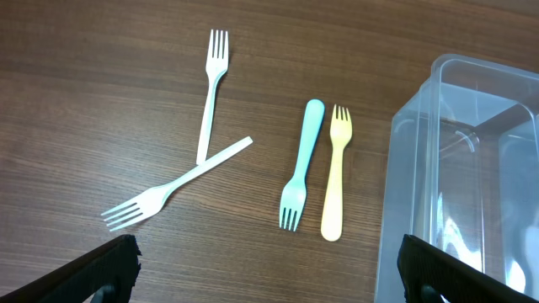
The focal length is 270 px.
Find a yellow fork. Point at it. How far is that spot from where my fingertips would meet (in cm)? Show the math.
Where the fingertips would meet: at (267, 249), depth ≈ 9.5 cm
Yellow fork: at (341, 121), depth ≈ 32.4 cm
Ahead = object depth - fingertip depth = 32.4 - 9.5 = 22.9 cm
Right of the fingertips ≈ 8.6 cm
Down from the fingertips ≈ -7.0 cm
Distance = √(ahead² + right² + down²) = √(22.9² + 8.6² + (-7.0)²) = 25.4 cm
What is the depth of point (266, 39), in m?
0.364
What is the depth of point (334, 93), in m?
0.345
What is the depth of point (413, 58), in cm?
37.3
